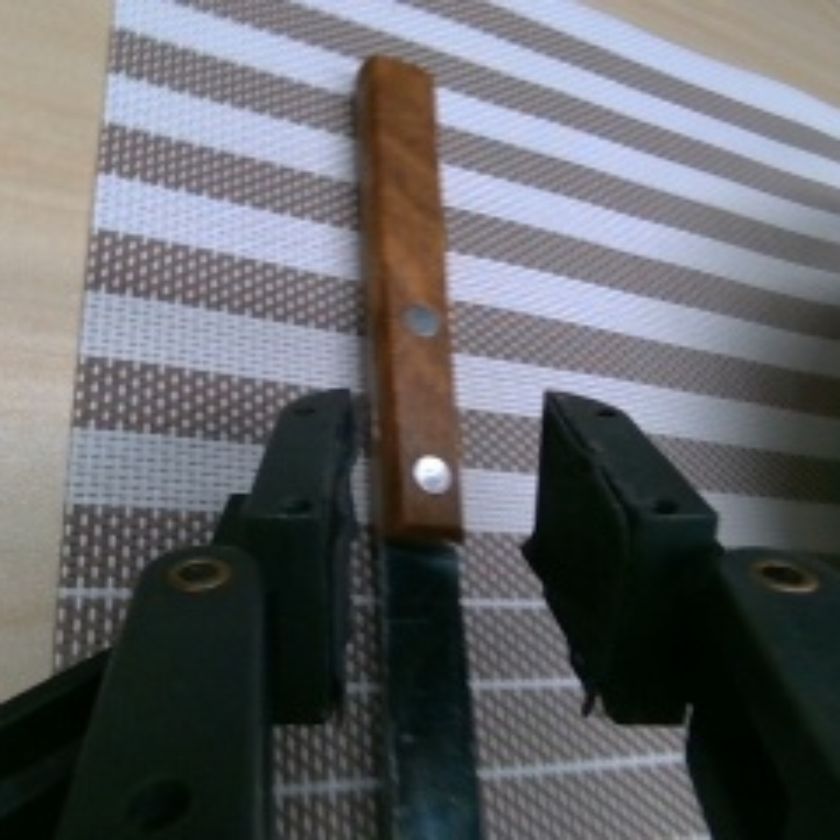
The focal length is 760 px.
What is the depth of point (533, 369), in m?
0.15
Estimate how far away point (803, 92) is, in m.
0.24
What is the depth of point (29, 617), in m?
0.10
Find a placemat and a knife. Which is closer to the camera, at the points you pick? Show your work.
Placemat: pixel (666, 187), depth ≈ 19.0 cm
Knife: pixel (428, 810), depth ≈ 8.9 cm
Compare the depths: 8.9 < 19.0
Closer to the camera: knife
